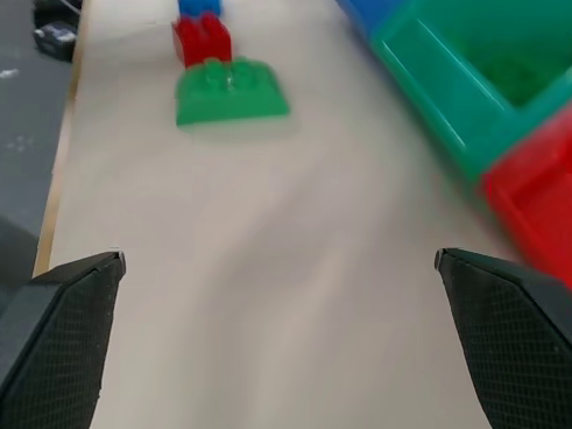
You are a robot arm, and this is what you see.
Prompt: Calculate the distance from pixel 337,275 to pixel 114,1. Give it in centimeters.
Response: Measured in 3D, the distance from pixel 337,275 to pixel 114,1 is 31.0 cm.

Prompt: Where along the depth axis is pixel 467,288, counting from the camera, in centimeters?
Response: From where the picture was taken, pixel 467,288 is about 9.2 cm away.

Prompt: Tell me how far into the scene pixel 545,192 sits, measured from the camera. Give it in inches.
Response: In camera coordinates, pixel 545,192 has a depth of 6.7 in.

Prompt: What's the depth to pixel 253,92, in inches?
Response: The distance from the camera to pixel 253,92 is 10.0 in.

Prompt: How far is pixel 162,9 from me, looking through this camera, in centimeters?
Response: The estimated depth of pixel 162,9 from the camera is 35.8 cm.

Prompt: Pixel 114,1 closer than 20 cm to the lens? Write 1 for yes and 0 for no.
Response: 0

